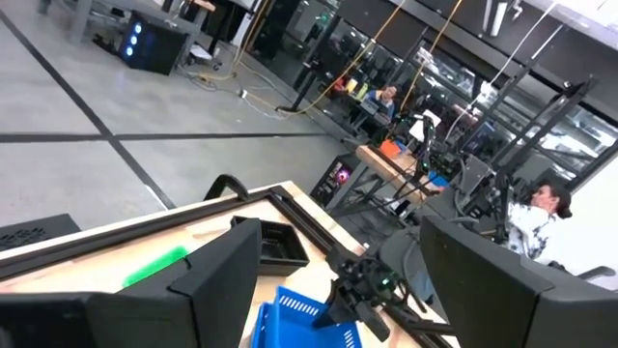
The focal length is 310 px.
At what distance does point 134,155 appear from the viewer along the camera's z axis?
2.074 meters

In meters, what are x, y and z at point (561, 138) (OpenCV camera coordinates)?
(2.891, -0.448, 3.584)

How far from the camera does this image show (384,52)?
4.502 meters

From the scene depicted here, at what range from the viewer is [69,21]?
3.123 metres

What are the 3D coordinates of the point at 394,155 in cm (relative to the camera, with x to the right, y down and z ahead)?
(67.2, -18.1, 255.1)

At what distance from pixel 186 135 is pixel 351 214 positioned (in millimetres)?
1626

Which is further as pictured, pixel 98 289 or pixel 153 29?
pixel 153 29

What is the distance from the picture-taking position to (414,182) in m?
2.173

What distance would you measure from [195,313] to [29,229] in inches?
36.24

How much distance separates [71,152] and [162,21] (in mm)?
1942

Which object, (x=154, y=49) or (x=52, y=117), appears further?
(x=154, y=49)

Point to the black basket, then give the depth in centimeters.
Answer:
(271, 243), 72.3 centimeters

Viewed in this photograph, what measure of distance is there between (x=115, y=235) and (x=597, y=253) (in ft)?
11.706

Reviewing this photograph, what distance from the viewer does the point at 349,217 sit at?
2843 mm

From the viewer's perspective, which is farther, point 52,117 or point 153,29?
point 153,29

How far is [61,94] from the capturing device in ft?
6.983

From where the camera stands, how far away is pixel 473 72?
4.113 m

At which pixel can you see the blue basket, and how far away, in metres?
[300, 324], 0.533 metres

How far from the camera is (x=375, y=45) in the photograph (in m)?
4.523
